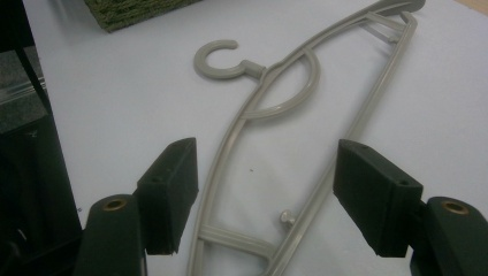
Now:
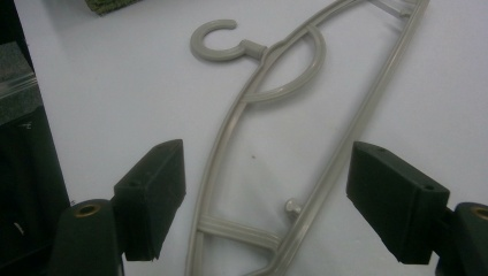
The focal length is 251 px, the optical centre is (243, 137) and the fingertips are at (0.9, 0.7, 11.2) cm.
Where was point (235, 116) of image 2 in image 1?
[235, 132]
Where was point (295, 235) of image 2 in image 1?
[289, 244]
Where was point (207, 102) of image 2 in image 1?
[209, 118]
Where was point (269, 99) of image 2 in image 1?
[267, 116]
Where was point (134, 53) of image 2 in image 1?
[140, 69]
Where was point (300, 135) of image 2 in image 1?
[296, 150]
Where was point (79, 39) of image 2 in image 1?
[89, 54]
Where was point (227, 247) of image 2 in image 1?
[225, 255]
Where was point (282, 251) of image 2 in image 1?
[277, 259]
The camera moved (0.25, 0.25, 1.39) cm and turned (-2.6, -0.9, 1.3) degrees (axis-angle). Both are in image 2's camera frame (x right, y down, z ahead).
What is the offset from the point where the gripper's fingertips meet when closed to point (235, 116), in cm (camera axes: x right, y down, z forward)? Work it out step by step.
In image 1: (235, 132)
Lens distortion: small
With the camera's turn undone = (235, 132) rotated by (2.6, 0.9, -1.3) degrees = (239, 121)
Disparity in y = 121 - 116 = 5 px, too small to triangulate
Depth ≈ 20.5 cm
Right of the camera = (x - centre x) * depth / focal length = (235 - 243) * 20.5 / 251 = -0.7 cm
Down from the camera = (y - centre y) * depth / focal length = (116 - 137) * 20.5 / 251 = -1.7 cm
From the fingertips = (right, down, depth) - fingertips = (-0.7, -1.7, 20.5) - (0.9, 0.7, 11.2) = (-1.6, -2.4, 9.3) cm
Between the fingers? no
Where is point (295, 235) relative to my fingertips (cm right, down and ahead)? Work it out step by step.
In image 1: (289, 244)
Lens distortion: small
With the camera's turn undone = (289, 244) rotated by (2.6, 0.9, -1.3) degrees = (294, 230)
Disparity in y = 230 - 235 = -5 px, too small to triangulate
Depth ≈ 15.6 cm
Right of the camera = (x - centre x) * depth / focal length = (295 - 243) * 15.6 / 251 = 3.2 cm
Down from the camera = (y - centre y) * depth / focal length = (235 - 137) * 15.6 / 251 = 6.1 cm
From the fingertips = (right, down, depth) - fingertips = (3.2, 6.1, 15.6) - (0.9, 0.7, 11.2) = (2.3, 5.4, 4.4) cm
Between the fingers? no
